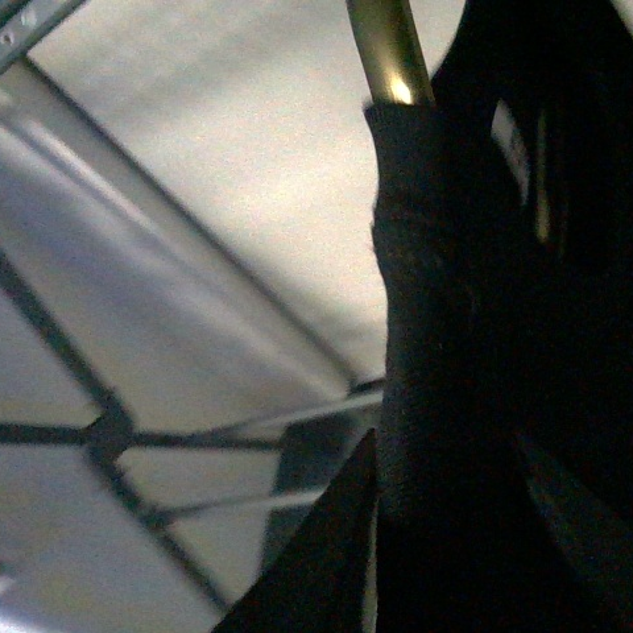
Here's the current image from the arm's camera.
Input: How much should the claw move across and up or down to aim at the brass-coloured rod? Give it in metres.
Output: left: 0.008 metres, up: 0.067 metres
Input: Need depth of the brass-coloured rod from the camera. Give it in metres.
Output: 0.097 metres
